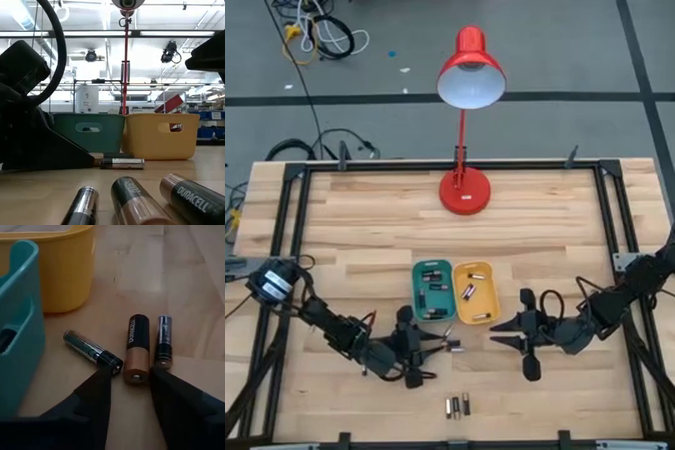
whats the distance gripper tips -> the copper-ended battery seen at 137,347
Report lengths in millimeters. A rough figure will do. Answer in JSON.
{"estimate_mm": 16}
